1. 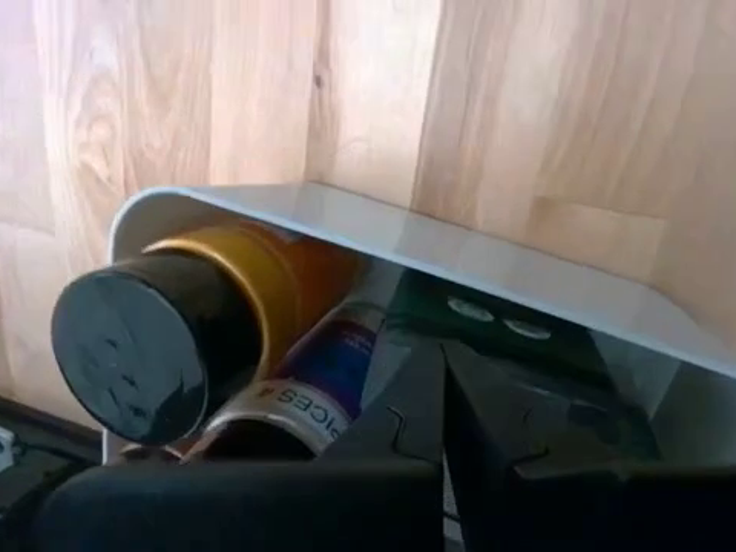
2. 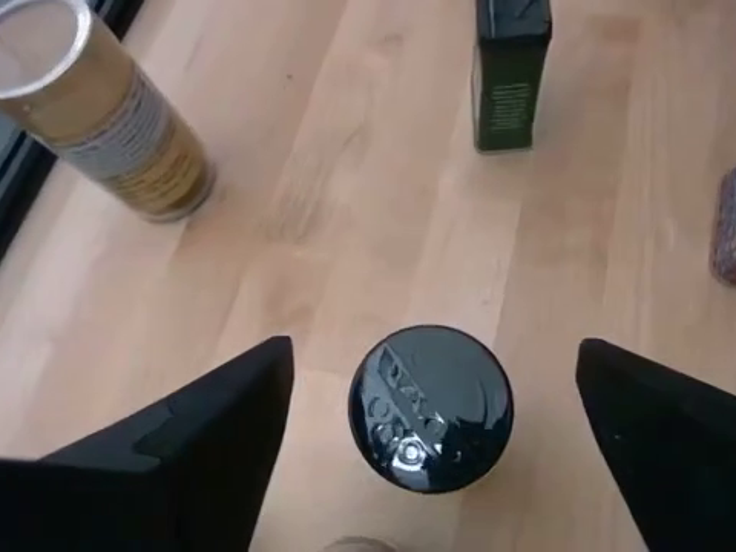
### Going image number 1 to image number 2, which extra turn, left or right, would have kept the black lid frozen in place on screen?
right

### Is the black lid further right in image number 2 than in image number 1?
yes

